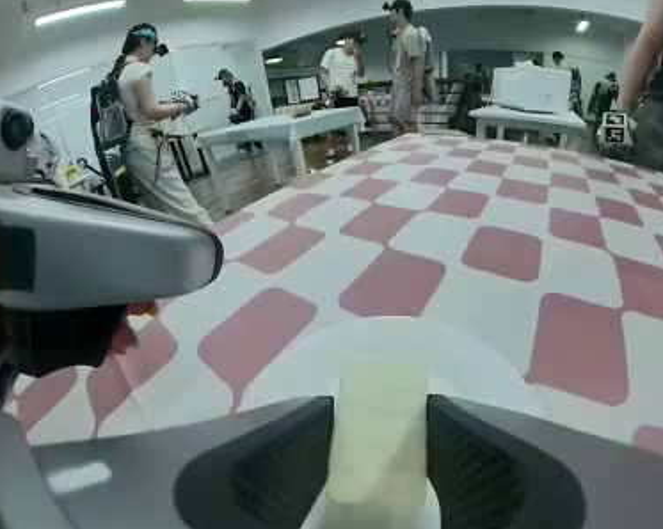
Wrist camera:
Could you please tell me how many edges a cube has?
A cube has twelve edges.
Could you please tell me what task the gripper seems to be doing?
The gripper seems to be picking up or placing a pale yellow block at a white plate.
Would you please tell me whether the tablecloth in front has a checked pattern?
Yes, it does.
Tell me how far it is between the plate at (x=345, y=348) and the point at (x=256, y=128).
193.3 cm or so.
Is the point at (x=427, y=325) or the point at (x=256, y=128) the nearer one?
Should be the point at (x=427, y=325).
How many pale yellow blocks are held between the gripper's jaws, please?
There is one pale yellow block between the jaws.
